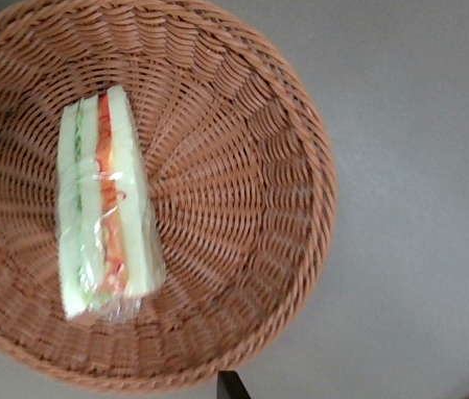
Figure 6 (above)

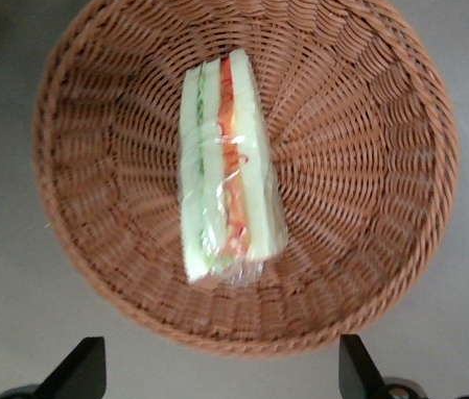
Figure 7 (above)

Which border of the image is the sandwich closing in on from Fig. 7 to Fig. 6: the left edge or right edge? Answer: Left edge.
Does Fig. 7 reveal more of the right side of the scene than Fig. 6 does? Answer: No.
